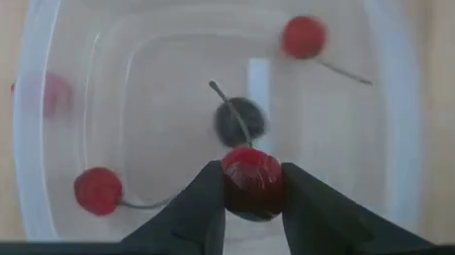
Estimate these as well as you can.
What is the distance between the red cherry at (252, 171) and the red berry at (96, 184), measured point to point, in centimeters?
8.5

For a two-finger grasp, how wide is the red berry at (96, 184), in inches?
0.8

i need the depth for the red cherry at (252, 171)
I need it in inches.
4.0

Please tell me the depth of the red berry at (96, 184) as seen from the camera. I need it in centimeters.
15.2

